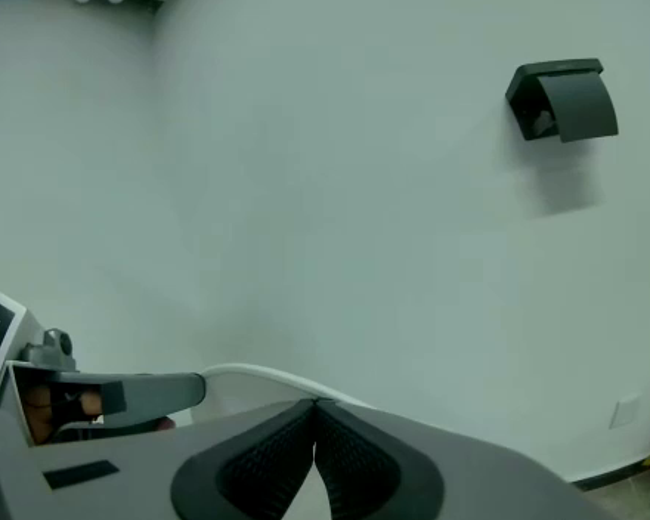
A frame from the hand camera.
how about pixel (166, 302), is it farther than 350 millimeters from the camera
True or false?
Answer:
true
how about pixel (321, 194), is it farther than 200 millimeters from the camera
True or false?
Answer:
true
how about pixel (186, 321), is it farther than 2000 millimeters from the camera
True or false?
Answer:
false
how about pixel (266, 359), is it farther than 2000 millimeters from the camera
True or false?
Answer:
false
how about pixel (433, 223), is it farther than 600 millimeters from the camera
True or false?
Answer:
false
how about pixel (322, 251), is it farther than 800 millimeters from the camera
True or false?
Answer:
false
